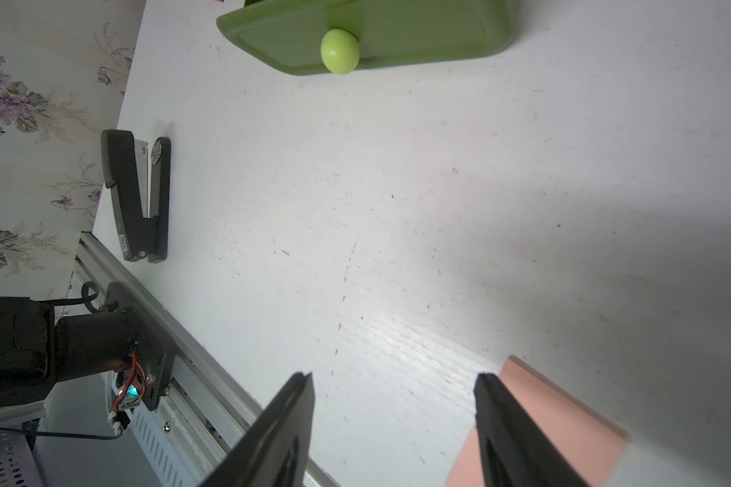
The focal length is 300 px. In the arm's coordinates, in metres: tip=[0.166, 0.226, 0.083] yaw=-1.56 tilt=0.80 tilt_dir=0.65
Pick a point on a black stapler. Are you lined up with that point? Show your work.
Black stapler: pixel (141, 209)
Where the gripper would land if lowered straight down: (463, 340)
Offset right in the picture: about -0.368 m
Offset up in the picture: about 0.096 m
Picture right, in the arm's axes = (cos(yaw), sin(yaw)) = (cos(-1.56), sin(-1.56)) = (0.011, -1.000)
Picture up, in the arm's axes = (-sin(yaw), cos(yaw)) = (1.000, 0.011)
Move = offset right * picture right + offset up * picture up = -0.368 * (0.011, -1.000) + 0.096 * (1.000, 0.011) = (0.092, 0.369) m
Target = tip + move = (0.166, 0.226) + (0.092, 0.369) = (0.258, 0.595) m
Distance to move = sqrt(0.092^2 + 0.369^2) = 0.380 m
Lined up (within 0.02 m)? 0.380 >= 0.02, so no
